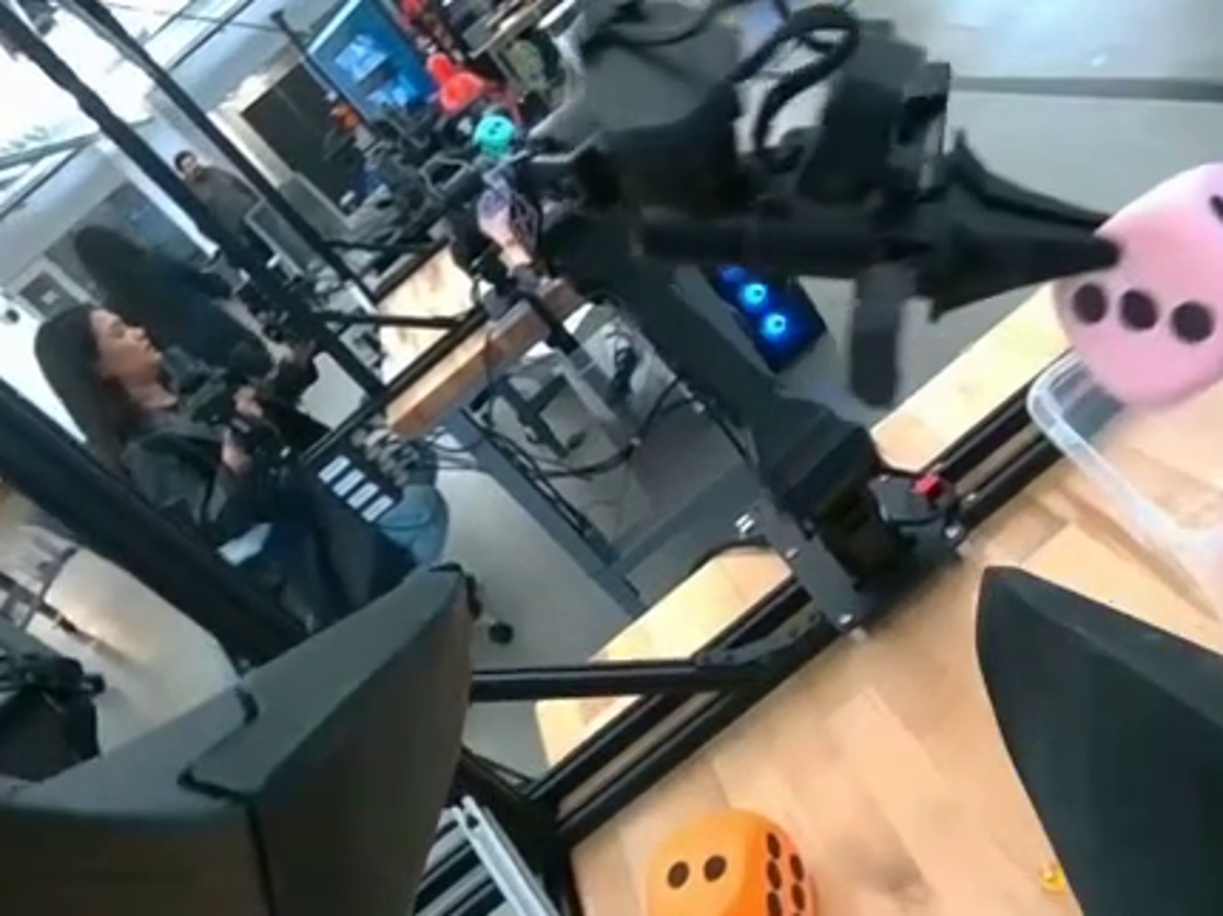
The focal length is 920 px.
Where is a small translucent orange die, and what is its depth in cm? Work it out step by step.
Pixel: (732, 908)
Edge pixels: (647, 888), (809, 888)
Size in pixels = 809 − 647 = 162 px
Real size ≈ 10.2 cm
Depth = focal length × real size / size in pixels = 920 × 10.2 / 162 = 57.9 cm
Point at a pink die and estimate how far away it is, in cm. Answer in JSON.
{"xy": [1218, 285], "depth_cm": 37.7}
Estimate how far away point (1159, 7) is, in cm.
293.9
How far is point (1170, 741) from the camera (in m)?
0.073
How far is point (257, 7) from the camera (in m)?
4.725
